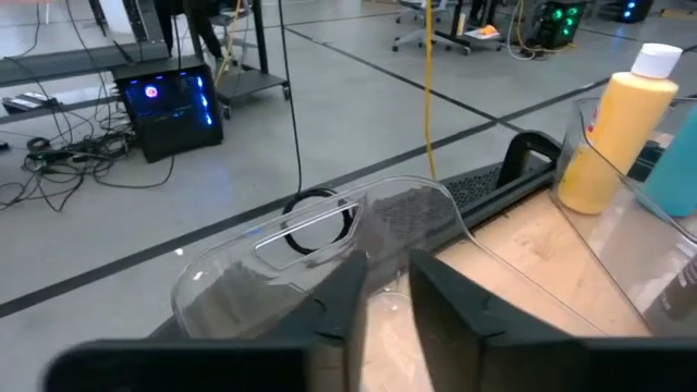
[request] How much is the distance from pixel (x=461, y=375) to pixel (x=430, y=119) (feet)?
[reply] ~8.3 ft
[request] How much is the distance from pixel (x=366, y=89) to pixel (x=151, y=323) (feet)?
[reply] ~7.5 ft
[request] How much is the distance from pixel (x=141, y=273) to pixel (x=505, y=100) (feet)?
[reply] ~8.8 ft
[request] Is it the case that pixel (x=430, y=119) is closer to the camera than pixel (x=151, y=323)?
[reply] No
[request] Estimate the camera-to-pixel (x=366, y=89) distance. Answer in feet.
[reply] ~9.4 ft
